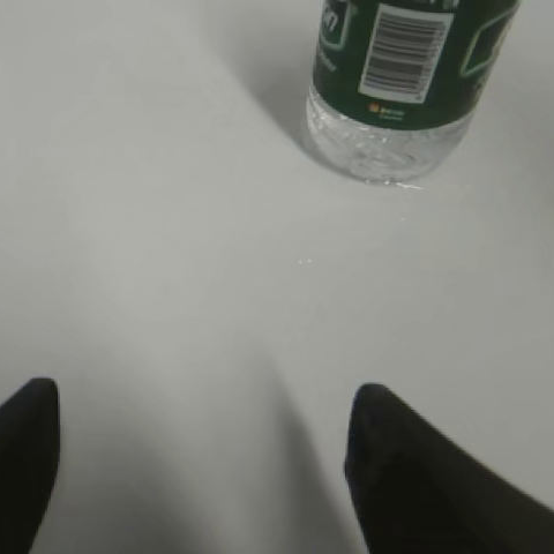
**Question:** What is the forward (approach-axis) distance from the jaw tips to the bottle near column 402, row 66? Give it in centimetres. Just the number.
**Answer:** 7.2

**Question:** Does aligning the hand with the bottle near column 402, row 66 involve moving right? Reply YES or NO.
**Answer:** YES

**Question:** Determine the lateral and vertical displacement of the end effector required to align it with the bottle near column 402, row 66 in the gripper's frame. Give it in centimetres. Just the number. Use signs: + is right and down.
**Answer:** [5.5, -6.5]

